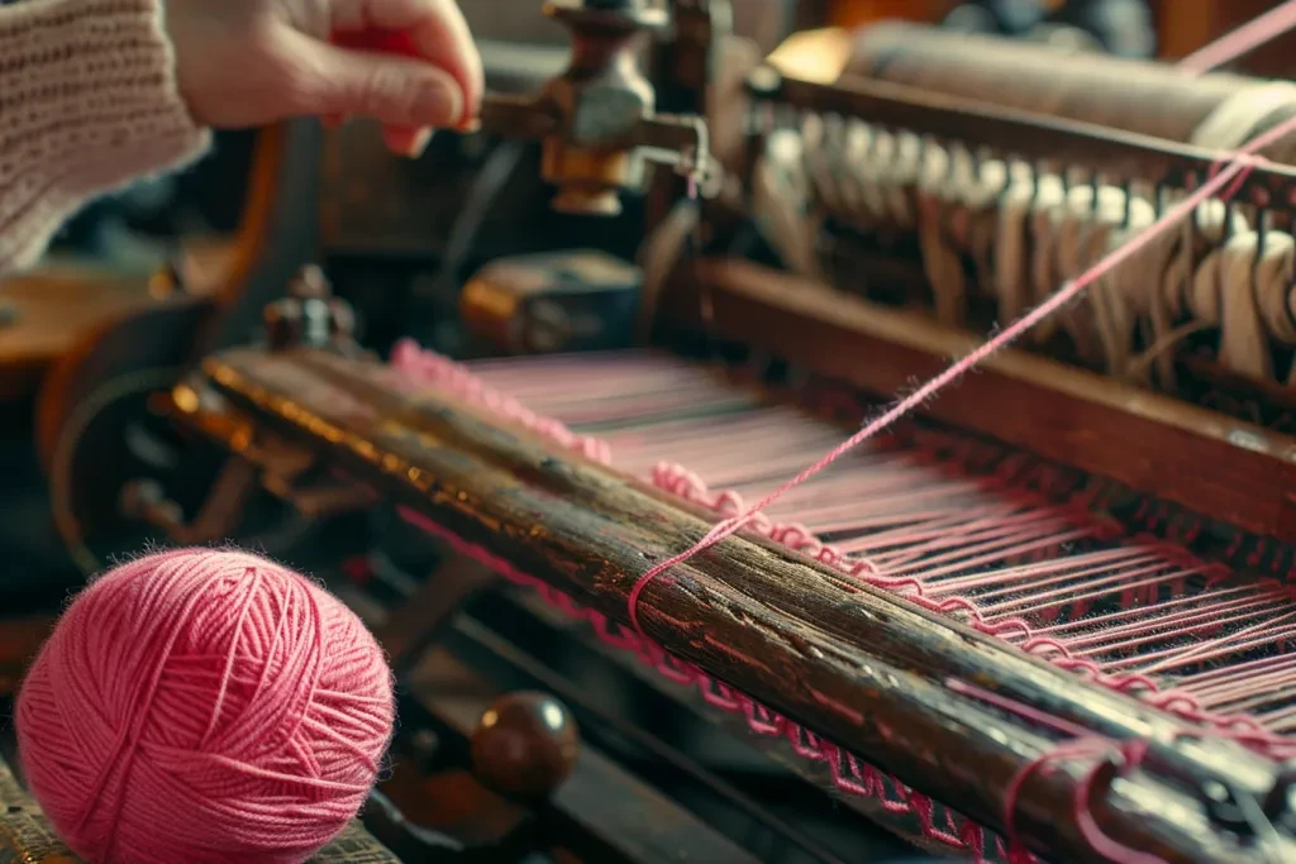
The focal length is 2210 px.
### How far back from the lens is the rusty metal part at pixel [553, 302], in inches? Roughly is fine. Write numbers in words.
thirty-three inches

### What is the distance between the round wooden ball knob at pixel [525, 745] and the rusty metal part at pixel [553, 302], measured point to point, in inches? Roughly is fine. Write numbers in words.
nine inches

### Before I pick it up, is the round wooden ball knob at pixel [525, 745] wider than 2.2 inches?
no

